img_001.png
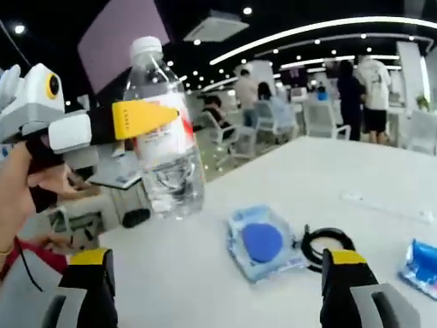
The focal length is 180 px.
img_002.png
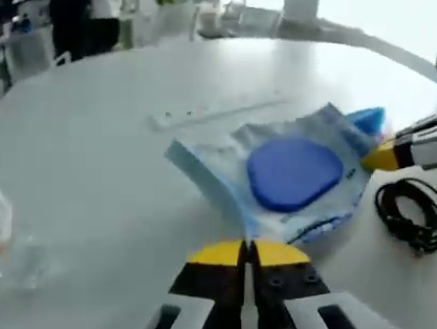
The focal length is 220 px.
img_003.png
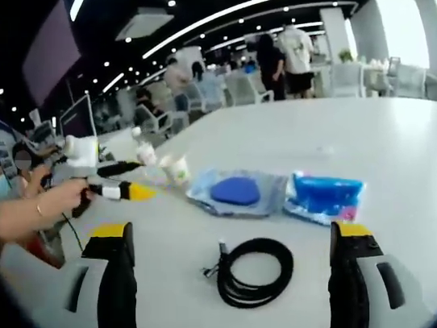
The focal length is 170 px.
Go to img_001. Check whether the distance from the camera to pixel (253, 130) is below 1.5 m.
no
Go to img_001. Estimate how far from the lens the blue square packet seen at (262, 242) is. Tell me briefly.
0.33 m, roughly.
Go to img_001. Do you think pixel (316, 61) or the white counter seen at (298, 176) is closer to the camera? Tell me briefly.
The white counter seen at (298, 176) is nearer.
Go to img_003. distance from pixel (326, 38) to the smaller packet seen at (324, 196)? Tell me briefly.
It comes to 5.87 m.
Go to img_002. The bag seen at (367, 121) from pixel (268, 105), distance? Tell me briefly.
Around 0.18 m.
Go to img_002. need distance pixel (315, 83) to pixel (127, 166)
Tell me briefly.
0.48 m or so.
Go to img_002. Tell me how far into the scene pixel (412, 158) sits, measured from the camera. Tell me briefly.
About 0.14 m from the camera.
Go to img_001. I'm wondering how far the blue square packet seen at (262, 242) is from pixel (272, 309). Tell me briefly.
0.15 m
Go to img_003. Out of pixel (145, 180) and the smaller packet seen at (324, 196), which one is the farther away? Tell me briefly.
I think pixel (145, 180).
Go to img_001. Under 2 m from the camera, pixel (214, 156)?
no
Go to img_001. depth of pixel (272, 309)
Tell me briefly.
0.19 m, roughly.
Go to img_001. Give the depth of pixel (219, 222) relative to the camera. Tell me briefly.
It's roughly 0.44 m from the lens.
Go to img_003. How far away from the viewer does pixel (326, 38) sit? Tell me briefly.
The depth is 3.41 m.
